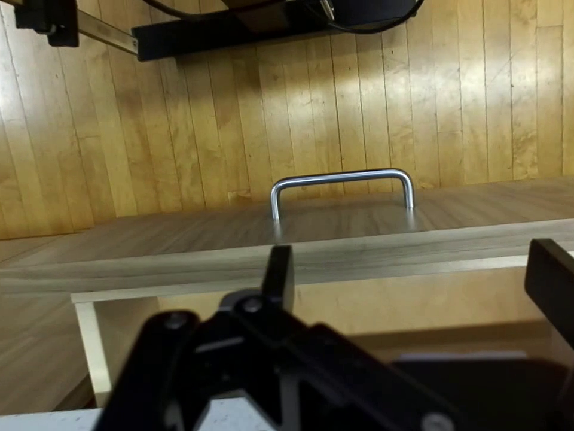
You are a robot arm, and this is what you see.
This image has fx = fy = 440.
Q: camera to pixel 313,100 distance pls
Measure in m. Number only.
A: 1.026
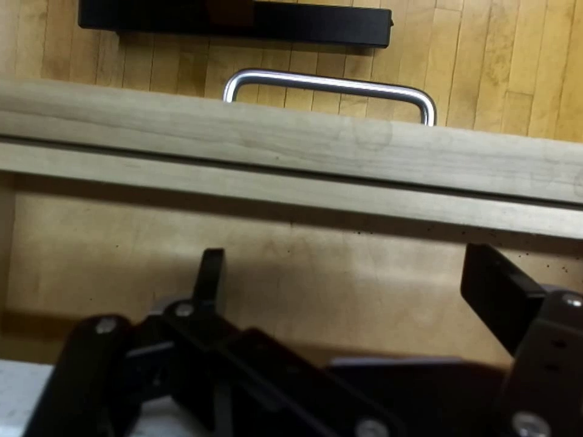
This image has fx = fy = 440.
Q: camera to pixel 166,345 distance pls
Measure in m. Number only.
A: 0.106
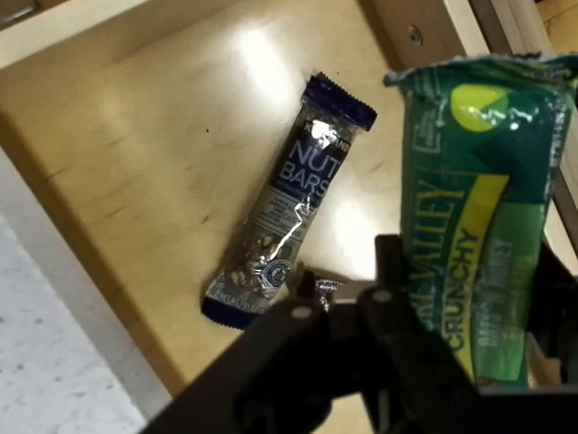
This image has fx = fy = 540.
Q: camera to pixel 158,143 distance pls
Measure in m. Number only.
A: 0.330
